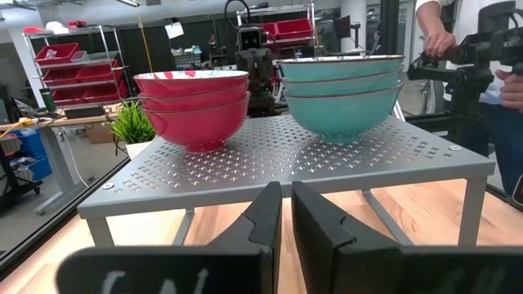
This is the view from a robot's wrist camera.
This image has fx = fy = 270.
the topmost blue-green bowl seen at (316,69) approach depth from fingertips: 14 cm
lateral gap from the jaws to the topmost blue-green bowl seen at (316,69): right: 3 cm
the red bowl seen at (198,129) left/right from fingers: left: 7 cm
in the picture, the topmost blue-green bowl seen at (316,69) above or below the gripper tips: above
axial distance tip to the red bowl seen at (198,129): 15 cm
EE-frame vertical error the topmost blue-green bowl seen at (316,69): up: 4 cm
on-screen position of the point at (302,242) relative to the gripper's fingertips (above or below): below
